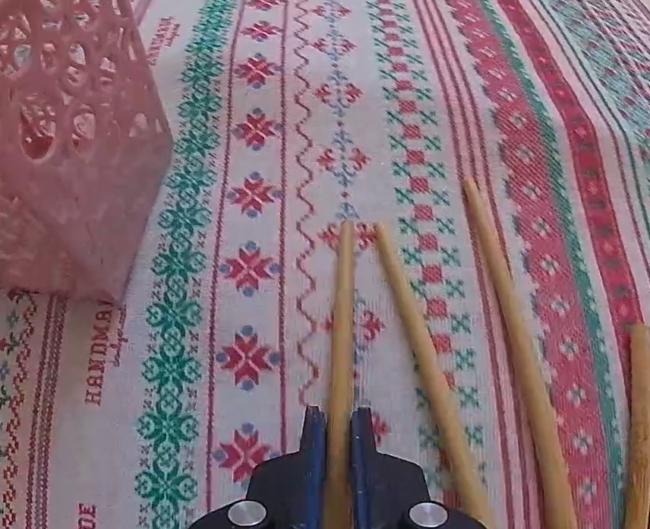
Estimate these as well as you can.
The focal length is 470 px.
- what is distance of the desk near (x=266, y=5) to the camera
In mm, please. Digits only. Write null for anything that's not in the picture.
= 183
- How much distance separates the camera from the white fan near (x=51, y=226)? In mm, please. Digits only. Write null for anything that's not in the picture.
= null
